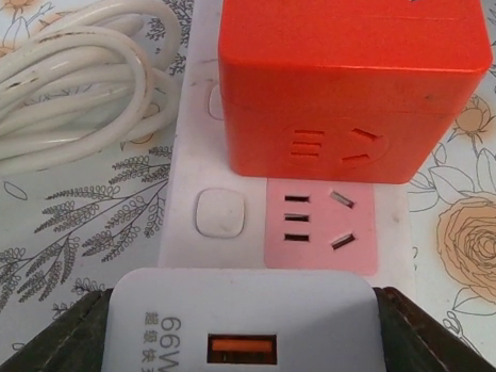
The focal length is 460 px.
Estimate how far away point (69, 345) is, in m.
0.070
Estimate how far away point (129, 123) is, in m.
0.173
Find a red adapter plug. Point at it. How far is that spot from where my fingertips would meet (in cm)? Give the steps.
Where the fingertips would meet: pixel (241, 316), depth ~ 9.5 cm
Red adapter plug: pixel (354, 49), depth ~ 9.9 cm
Forward = object depth - fingertip depth = 9.9 - 9.5 = 0.4 cm
Right of the fingertips ~ 2.4 cm
Down from the fingertips ~ -5.6 cm
Distance = sqrt(forward**2 + right**2 + down**2) = sqrt(0.4**2 + 2.4**2 + (-5.6)**2) = 6.1 cm
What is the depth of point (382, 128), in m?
0.117
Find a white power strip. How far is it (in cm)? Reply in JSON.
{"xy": [339, 232], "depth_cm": 14.1}
